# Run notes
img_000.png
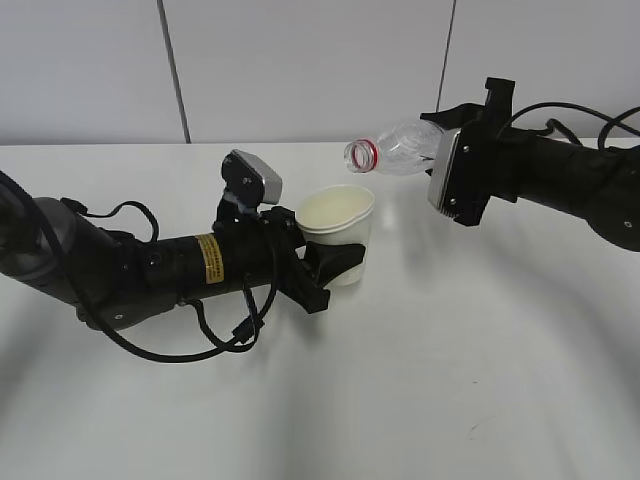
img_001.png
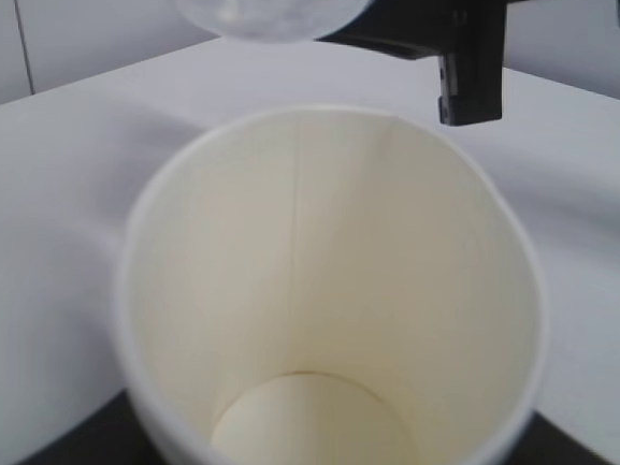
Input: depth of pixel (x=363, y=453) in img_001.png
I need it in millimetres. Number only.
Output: 174
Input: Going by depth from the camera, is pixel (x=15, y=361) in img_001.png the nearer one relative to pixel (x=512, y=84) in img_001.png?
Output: Yep
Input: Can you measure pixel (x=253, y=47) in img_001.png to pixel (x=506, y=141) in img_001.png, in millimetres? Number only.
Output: 267
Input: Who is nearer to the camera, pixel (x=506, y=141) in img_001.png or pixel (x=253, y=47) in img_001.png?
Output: pixel (x=506, y=141) in img_001.png
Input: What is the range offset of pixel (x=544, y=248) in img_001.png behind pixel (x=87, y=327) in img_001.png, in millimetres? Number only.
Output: 87
